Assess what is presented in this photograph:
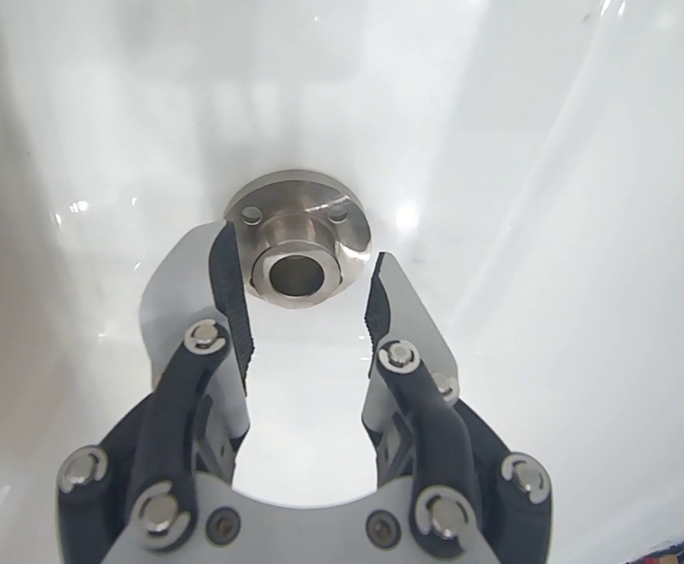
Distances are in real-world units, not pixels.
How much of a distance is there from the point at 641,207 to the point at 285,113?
0.481 ft

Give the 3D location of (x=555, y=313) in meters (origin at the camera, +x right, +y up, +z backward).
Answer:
(0.104, -0.015, -0.194)

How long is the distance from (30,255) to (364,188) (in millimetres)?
118

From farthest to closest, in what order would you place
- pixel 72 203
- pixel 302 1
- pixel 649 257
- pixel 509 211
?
pixel 649 257 > pixel 509 211 > pixel 72 203 > pixel 302 1

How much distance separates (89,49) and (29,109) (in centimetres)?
2.8

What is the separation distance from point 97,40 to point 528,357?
0.770ft

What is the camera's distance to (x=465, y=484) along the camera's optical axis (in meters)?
0.068

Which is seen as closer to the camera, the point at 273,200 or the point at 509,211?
the point at 273,200

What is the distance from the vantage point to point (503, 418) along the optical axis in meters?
0.260

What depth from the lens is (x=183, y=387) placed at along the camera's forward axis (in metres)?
0.078

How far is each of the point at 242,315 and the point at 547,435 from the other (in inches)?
10.85

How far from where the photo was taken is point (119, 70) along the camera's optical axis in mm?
98

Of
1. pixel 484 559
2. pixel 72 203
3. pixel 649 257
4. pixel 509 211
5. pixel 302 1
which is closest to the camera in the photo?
pixel 484 559

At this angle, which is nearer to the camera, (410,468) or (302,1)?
(410,468)

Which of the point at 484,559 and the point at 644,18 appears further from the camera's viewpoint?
the point at 644,18

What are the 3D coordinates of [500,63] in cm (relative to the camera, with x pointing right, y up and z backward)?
(4.8, 6.6, -11.5)

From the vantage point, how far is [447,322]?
0.188m

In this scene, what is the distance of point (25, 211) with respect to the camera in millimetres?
110

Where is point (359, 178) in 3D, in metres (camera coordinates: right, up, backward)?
(0.006, 0.036, -0.132)

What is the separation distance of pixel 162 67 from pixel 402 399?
0.109m

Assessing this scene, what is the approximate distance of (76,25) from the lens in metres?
0.089

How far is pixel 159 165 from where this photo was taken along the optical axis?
0.118 meters

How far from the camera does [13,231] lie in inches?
4.19
